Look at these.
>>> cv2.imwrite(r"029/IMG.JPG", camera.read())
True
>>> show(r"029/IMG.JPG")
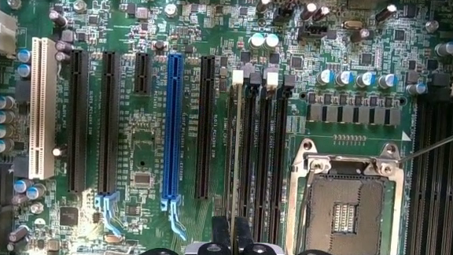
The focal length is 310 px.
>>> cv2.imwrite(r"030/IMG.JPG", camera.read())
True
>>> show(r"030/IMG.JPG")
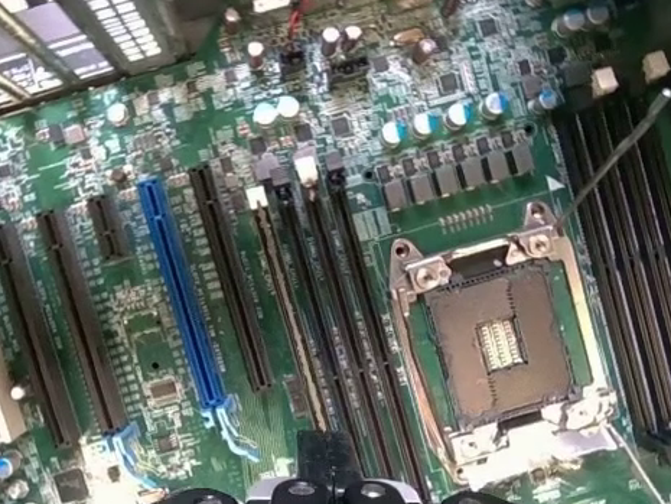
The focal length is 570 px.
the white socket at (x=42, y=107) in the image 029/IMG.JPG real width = 15 millimeters
